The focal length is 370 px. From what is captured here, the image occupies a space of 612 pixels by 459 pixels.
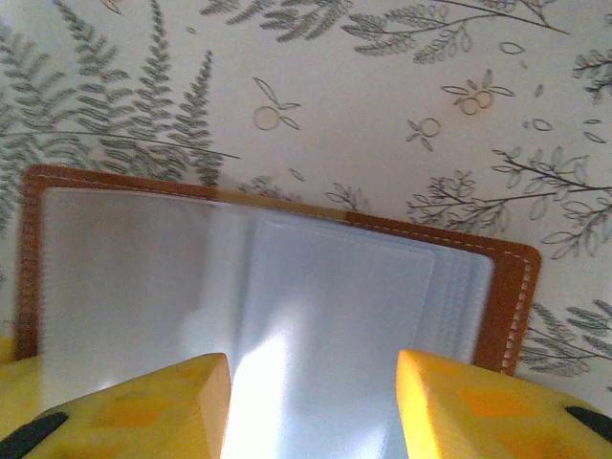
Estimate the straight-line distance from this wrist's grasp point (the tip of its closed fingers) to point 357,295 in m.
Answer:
0.034

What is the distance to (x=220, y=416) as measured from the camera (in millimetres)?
88

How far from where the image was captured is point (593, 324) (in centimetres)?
10.8

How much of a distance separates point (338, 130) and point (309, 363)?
0.077m

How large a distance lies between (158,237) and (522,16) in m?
0.129

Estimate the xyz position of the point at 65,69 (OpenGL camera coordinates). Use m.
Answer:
(-0.092, 0.060, -0.139)

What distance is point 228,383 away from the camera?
96 mm

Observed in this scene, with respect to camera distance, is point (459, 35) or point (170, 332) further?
point (170, 332)

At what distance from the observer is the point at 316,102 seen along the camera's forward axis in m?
0.120

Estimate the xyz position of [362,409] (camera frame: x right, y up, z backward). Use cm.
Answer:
(1.8, -6.0, -12.2)

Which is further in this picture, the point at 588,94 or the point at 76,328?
the point at 76,328

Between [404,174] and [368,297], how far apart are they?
0.041m

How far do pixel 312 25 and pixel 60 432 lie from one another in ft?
0.396

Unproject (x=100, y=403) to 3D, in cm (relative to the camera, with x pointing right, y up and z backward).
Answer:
(-3.9, -3.2, -6.8)

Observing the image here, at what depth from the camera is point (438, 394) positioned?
68 millimetres

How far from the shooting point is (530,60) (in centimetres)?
10.5

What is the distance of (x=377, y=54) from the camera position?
11.4cm

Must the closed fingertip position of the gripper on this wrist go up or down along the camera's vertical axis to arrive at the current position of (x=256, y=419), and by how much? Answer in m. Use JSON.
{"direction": "down", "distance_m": 0.031}

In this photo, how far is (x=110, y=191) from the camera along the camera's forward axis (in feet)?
0.387

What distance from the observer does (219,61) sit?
0.412 ft

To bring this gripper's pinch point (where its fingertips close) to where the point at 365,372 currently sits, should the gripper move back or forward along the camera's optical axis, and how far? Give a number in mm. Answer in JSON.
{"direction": "forward", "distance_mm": 29}

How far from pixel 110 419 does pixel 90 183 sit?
0.251 ft

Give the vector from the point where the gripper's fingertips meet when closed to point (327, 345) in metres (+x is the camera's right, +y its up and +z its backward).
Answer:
(0.005, -0.003, -0.030)

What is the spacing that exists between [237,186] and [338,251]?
4.1 centimetres
